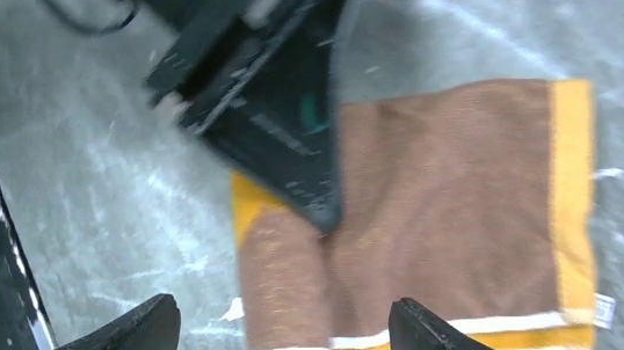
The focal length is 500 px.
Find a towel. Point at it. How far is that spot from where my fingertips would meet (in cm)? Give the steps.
Where the fingertips would meet: pixel (283, 309), depth ≈ 14.9 cm
Towel: pixel (458, 235), depth ≈ 23.9 cm
Ahead = object depth − fingertip depth = 23.9 − 14.9 = 9.0 cm
Right of the fingertips ≈ 8.0 cm
Down from the fingertips ≈ -2.3 cm
Distance = √(ahead² + right² + down²) = √(9.0² + 8.0² + (-2.3)²) = 12.3 cm
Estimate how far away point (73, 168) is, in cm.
29.1
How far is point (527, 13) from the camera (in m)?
0.245
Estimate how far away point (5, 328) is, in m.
0.302
